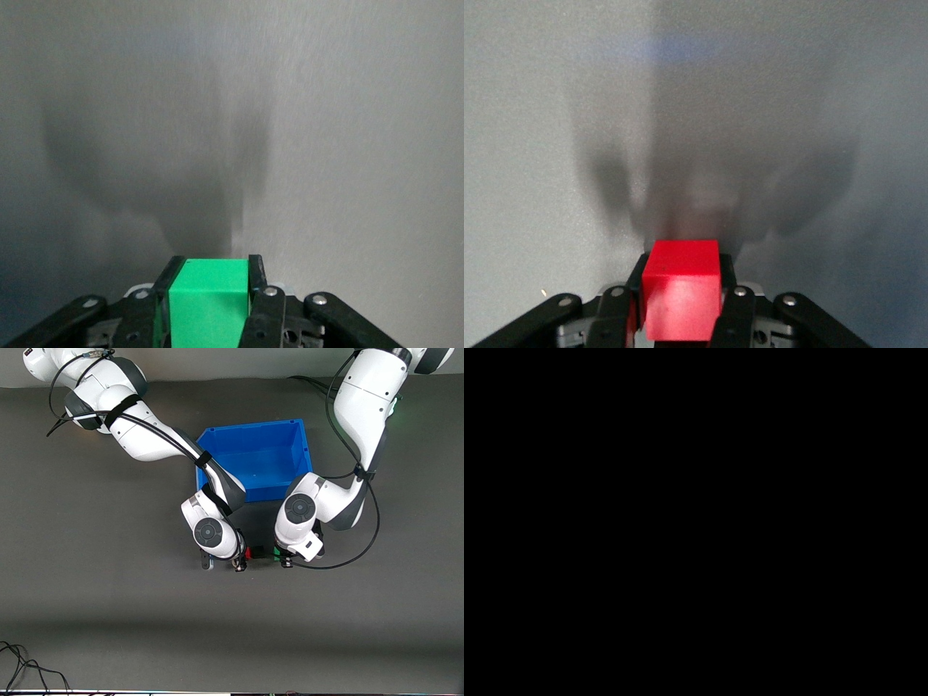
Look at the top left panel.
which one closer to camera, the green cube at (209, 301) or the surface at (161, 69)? green cube at (209, 301)
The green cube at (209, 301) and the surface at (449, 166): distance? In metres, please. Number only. 0.183
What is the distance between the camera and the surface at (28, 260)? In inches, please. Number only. 7.5
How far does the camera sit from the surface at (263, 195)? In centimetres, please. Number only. 18.9
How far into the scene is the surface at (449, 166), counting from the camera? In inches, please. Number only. 7.5
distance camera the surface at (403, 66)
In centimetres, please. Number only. 17.9
